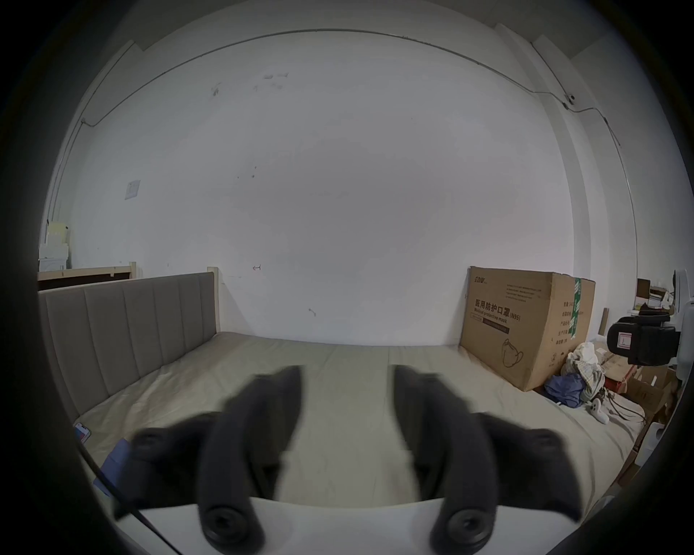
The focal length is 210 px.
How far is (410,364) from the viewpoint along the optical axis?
2.892 ft

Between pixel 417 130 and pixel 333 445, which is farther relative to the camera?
pixel 417 130

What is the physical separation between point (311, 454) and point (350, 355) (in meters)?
0.61

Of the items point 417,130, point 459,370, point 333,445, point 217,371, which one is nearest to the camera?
point 333,445

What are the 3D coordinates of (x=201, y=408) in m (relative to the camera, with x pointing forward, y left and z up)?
(0.425, 0.433, -0.386)

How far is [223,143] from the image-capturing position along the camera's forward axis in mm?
1014

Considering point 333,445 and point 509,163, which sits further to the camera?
point 509,163

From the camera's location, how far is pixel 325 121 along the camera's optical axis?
3.380ft

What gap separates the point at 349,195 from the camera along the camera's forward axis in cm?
107.5

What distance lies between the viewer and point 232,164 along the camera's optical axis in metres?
1.03

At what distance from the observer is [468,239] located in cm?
111.1

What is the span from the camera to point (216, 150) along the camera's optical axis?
1016mm

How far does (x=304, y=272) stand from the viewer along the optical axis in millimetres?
1100

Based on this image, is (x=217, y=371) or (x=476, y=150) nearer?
(x=217, y=371)

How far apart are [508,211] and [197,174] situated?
215.7 centimetres

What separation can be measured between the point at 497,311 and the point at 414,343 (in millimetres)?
520

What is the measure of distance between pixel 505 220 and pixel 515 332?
0.83 metres

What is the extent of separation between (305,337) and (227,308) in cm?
51.4

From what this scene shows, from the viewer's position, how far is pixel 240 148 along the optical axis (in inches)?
40.34

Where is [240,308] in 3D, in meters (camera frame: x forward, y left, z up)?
(1.100, 0.636, -0.179)

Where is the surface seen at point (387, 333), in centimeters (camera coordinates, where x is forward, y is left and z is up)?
(113.8, -23.1, -31.7)

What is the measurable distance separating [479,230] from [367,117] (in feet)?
3.31

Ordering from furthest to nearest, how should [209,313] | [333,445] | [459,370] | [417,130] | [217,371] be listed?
[417,130]
[209,313]
[459,370]
[217,371]
[333,445]
